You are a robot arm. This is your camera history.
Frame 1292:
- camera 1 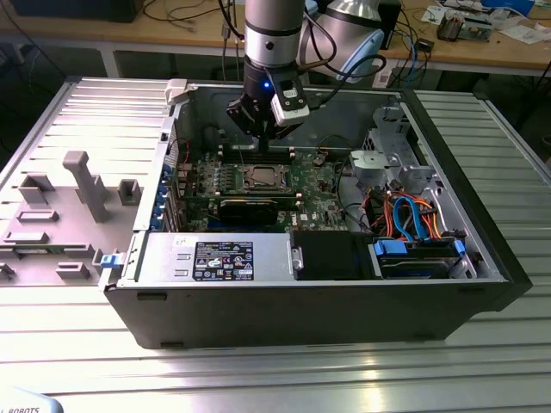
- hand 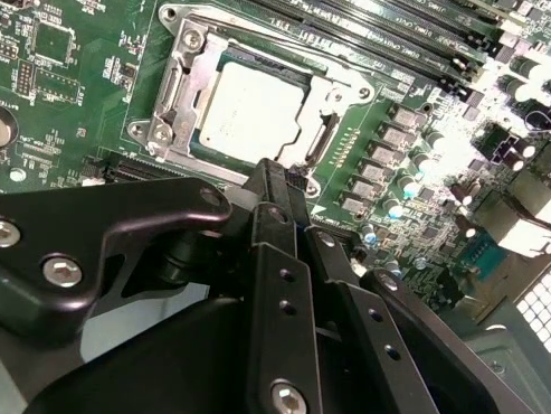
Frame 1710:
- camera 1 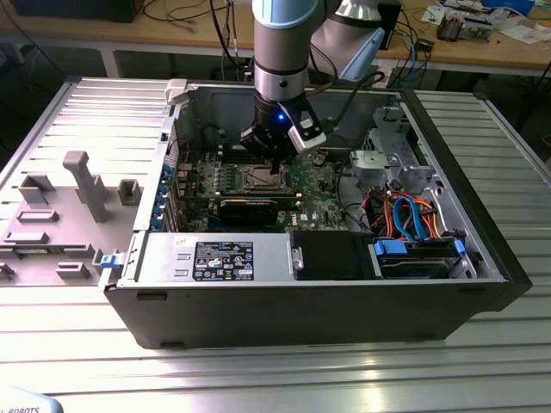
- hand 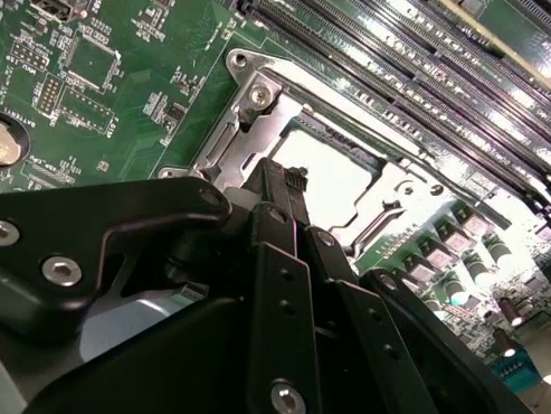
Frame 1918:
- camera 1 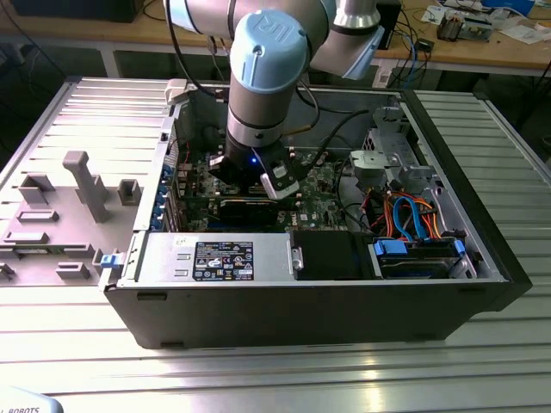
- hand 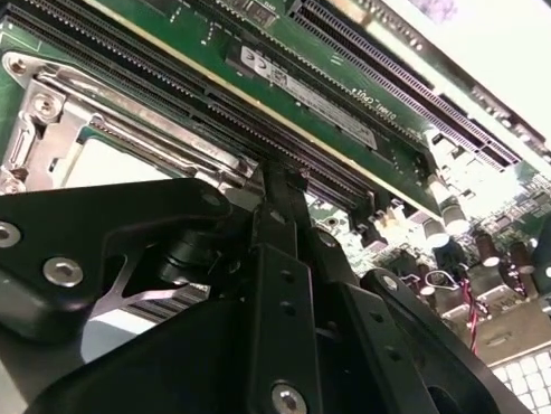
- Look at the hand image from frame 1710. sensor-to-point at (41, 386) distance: 0.062 m.
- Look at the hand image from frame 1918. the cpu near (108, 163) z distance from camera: 0.153 m.
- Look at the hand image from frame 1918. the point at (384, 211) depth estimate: 0.159 m.
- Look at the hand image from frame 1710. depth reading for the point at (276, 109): 0.159 m.
